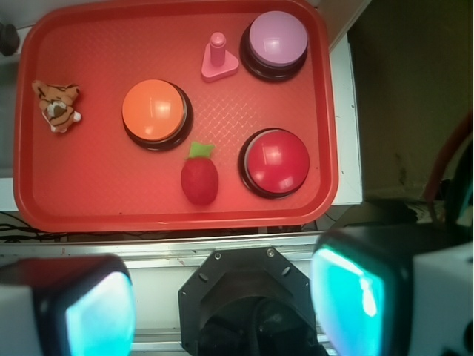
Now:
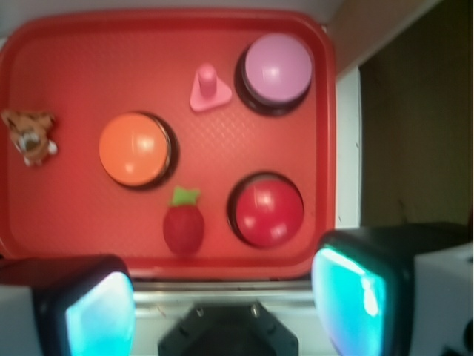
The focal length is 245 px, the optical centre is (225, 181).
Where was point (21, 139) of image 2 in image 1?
[50, 105]
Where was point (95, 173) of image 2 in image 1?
[116, 138]
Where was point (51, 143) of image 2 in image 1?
[76, 112]
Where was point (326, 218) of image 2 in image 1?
[330, 172]
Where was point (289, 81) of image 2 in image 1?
[289, 48]
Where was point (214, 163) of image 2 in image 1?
[225, 125]
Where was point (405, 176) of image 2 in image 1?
[397, 125]
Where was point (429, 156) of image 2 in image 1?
[415, 101]
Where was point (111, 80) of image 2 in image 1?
[130, 57]
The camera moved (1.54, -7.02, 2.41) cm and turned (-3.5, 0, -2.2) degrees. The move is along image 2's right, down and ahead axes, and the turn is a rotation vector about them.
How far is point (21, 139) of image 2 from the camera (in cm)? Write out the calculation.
Same point in image 1: (50, 105)
Lens distortion: too large to triangulate
Depth by eye ≈ 24.8 cm
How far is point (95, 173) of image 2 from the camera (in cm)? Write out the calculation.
Same point in image 1: (116, 138)
Lens distortion: small
With the camera's turn undone = (116, 138) rotated by (3.5, 0, 2.2) degrees = (117, 118)
Parallax in y = 118 - 173 = -55 px
Pixels from centre = 118 - 181 = -63 px
Depth = (focal length * move down - pixels from centre * move ahead) / parallax = (245 * (-7.02) - (-63) * 2.41) / (-55) = (-1719.9 - (-151.83)) / (-55) = -1568.07 / (-55) = 28.5 cm
